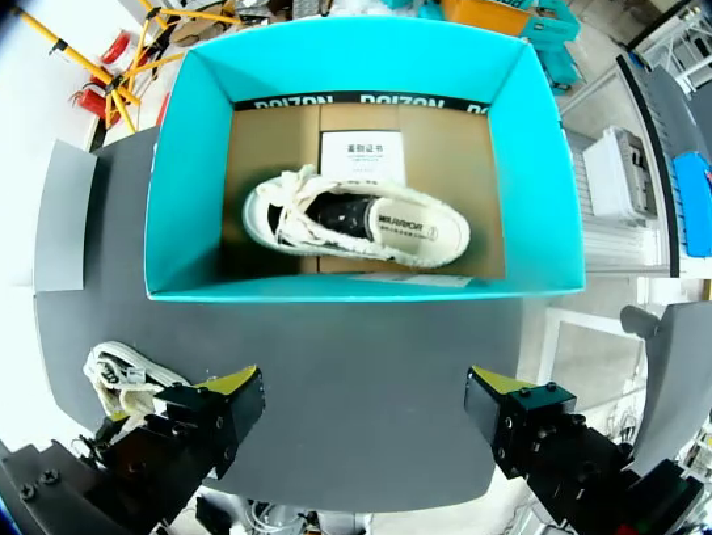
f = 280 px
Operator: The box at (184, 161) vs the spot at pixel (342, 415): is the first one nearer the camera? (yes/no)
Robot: yes
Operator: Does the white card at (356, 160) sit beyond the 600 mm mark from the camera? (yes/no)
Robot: no
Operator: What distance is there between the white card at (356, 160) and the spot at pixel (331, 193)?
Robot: 91 mm
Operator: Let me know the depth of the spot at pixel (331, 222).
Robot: 274 mm
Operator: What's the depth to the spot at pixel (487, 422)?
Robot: 89 mm
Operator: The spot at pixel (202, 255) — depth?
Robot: 302 mm
